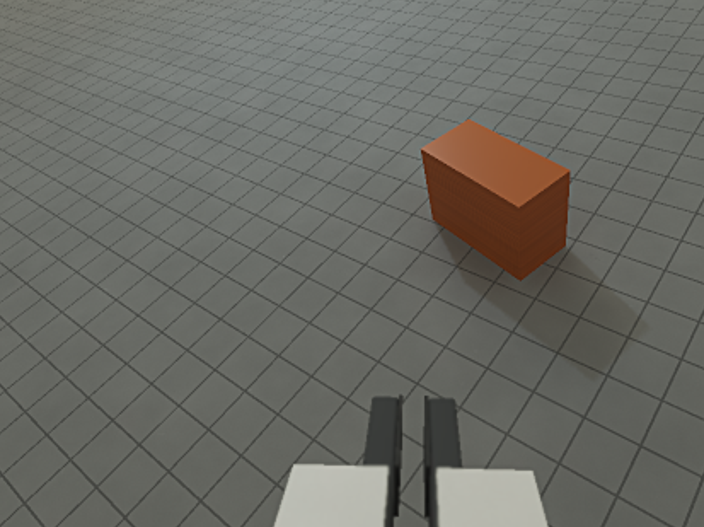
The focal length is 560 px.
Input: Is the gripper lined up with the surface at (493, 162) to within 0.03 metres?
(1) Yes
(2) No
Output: 2
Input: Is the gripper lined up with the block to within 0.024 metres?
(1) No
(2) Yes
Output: 1
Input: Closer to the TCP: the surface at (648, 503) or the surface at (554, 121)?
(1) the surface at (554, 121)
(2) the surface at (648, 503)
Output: 2
